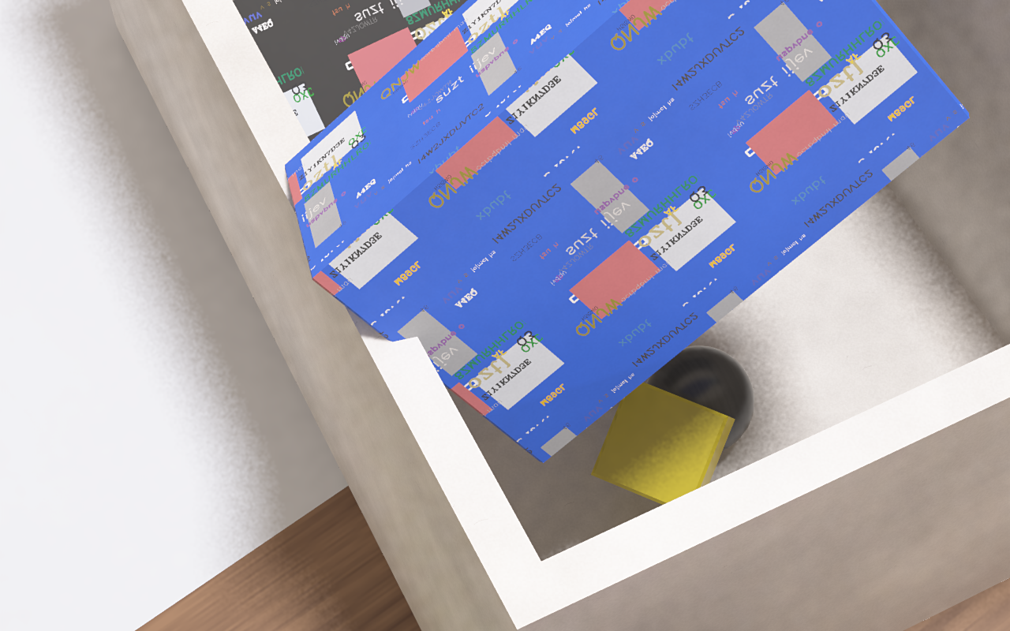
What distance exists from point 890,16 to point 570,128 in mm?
242

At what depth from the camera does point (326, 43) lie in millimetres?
619

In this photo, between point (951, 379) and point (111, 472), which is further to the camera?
point (111, 472)

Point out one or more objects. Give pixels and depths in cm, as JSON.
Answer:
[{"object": "cube", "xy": [661, 445], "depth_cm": 63.1}]

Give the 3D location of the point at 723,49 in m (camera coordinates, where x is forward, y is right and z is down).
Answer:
(0.497, 0.057, -0.070)

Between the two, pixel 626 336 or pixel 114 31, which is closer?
pixel 626 336

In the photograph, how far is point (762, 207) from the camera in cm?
52.9

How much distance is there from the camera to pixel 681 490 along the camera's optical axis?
629mm

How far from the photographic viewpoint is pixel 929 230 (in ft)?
2.425

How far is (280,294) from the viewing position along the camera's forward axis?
65.6cm

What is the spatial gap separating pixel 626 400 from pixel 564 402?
8.4 cm

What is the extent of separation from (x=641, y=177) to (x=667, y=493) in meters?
0.151

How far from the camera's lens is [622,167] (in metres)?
0.512

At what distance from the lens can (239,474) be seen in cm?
69.7

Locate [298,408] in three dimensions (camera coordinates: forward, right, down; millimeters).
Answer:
(710, -77, 35)

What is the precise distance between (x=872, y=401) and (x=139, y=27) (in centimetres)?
31.2

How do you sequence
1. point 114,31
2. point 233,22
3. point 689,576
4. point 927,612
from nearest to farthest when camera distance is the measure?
point 689,576, point 233,22, point 927,612, point 114,31

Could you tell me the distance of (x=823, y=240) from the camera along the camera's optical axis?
743 mm
